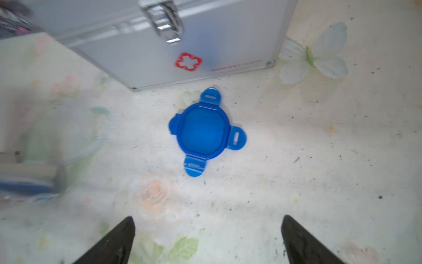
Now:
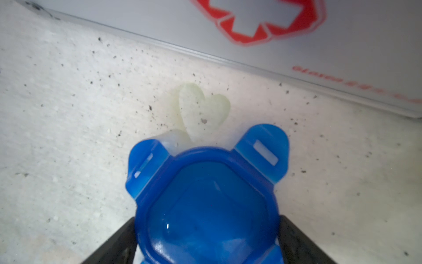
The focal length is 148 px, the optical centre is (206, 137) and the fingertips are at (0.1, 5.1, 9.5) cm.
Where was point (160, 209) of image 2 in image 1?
[183, 132]
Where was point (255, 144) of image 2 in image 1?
[205, 95]
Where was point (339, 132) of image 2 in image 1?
[243, 83]
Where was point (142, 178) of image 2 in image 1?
[175, 127]
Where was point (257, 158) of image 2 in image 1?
[208, 99]
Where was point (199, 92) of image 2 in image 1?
[189, 92]
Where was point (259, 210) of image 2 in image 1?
[218, 117]
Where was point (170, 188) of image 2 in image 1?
[186, 122]
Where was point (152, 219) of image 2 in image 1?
[182, 136]
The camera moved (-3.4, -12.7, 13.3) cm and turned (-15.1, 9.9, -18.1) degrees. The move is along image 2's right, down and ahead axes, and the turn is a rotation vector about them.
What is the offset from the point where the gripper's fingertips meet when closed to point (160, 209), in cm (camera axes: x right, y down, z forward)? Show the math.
Match in image 1: (183, 132)
Lens distortion: small
With the camera's turn undone = (183, 132) rotated by (15.1, -9.9, 18.1) degrees = (164, 79)
Shift in y = 79 − 209 = -130 px
Pixels from centre = 79 − 137 = -58 px
Depth = (focal length × move down − pixels from centre × move ahead) / shift = (148 × (-12.7) − (-58) × 13.3) / (-130) = (-1879.6 − (-771.4)) / (-130) = -1108.2 / (-130) = 8.5 cm
Right of the camera ≈ -2.7 cm
Down from the camera ≈ 3.8 cm
Offset = (right, down, depth) − fingertips = (-2.7, 3.8, 8.5) − (0.1, 5.1, 9.5) = (-2.8, -1.3, -1.0) cm
Would the fingertips close on that exact spot? maybe
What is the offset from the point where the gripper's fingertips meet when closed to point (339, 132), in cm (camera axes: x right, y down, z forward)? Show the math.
Match in image 1: (243, 83)
Lens distortion: small
With the camera's turn undone = (243, 83) rotated by (15.1, -9.9, 18.1) degrees = (243, 49)
Shift in x = 243 − 339 = -96 px
Pixels from centre = 243 − 206 = 37 px
Depth = (focal length × move right − pixels from centre × move ahead) / shift = (148 × (-3.4) − 37 × 13.3) / (-96) = (-503.2 − 492.1) / (-96) = -995.3 / (-96) = 10.4 cm
Right of the camera = (x − centre x) × depth / focal length = (339 − 206) × 10.4 / 148 = 9.3 cm
Down from the camera = (y − centre y) × depth / focal length = (132 − 137) × 10.4 / 148 = -0.4 cm
Offset = (right, down, depth) − fingertips = (9.3, -0.4, 10.4) − (0.1, 5.1, 9.5) = (9.2, -5.5, 0.9) cm
Would the fingertips close on that exact spot? no
